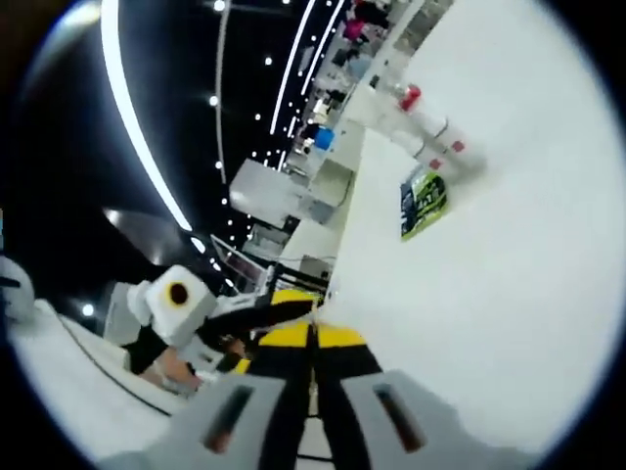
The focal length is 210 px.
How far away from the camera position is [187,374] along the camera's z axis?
0.17m

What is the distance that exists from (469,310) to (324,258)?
1.97 metres

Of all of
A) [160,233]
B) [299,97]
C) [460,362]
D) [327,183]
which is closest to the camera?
[460,362]

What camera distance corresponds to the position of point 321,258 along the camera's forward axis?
6.921 feet

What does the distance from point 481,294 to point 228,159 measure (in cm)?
484.8

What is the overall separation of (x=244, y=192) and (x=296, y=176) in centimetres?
144.7

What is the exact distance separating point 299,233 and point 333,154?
1378 millimetres

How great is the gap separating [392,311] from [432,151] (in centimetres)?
23.7

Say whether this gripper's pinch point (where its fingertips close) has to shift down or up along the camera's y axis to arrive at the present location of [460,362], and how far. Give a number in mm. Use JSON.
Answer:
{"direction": "down", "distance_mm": 72}

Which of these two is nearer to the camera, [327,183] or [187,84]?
[187,84]

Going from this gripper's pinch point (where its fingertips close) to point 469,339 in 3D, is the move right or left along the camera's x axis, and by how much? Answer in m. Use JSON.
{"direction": "right", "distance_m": 0.140}

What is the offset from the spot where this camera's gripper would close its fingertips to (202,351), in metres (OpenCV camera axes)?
(-0.114, 0.053, 0.017)

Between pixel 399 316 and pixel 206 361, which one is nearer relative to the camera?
pixel 206 361

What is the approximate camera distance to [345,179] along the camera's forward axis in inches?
152.52

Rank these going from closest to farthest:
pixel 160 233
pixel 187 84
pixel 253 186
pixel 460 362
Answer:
pixel 460 362, pixel 160 233, pixel 187 84, pixel 253 186

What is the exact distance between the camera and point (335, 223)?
3.75 metres

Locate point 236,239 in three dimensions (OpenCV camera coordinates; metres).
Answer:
(-2.317, 0.186, 5.758)

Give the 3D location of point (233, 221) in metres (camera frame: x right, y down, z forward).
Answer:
(-2.308, -0.321, 5.500)

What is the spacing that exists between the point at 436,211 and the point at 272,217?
482.9cm

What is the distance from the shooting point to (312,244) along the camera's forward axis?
7.098 feet

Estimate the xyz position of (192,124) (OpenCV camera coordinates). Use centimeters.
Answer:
(-188.5, -166.6, 242.1)

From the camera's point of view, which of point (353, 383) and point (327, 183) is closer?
point (353, 383)

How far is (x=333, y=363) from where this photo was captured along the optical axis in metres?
0.07

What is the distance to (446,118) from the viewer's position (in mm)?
174

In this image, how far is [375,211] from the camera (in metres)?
0.51

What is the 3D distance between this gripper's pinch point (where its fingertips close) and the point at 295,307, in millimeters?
50

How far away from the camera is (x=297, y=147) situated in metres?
5.26
